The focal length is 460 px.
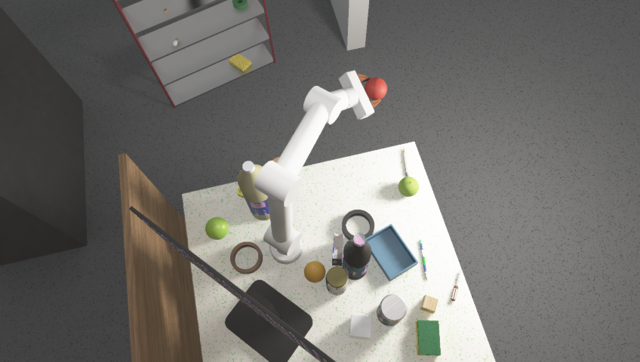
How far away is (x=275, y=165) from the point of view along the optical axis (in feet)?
3.457

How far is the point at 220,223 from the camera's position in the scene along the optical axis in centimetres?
142.2

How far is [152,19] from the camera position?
1975mm

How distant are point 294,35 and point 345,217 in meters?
1.511

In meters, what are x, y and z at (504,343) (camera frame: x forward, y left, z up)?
(1.928, -0.768, -0.677)

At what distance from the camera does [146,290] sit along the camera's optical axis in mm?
1177

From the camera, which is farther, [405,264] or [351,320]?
[405,264]

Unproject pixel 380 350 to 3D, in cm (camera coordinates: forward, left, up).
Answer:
(132.1, -17.1, -48.3)

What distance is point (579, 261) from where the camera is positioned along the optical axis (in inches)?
81.10

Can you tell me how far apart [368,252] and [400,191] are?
12.84 inches

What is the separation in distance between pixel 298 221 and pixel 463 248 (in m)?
0.959

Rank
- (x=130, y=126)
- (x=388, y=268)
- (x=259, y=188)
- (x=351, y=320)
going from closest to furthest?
(x=259, y=188) < (x=351, y=320) < (x=388, y=268) < (x=130, y=126)

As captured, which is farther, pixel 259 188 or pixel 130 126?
pixel 130 126

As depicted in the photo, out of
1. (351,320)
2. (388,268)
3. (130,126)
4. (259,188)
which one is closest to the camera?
(259,188)

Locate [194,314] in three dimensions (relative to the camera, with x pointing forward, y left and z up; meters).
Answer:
(1.590, 0.431, -0.457)

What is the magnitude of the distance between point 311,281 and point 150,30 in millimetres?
1986

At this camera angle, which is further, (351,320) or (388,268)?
(388,268)

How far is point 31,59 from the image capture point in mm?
2020

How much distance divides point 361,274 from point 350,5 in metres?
1.456

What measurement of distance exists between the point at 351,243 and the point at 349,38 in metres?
1.574

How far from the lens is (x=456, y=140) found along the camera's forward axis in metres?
2.324

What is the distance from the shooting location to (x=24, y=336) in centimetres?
199.1

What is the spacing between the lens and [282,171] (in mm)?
1045
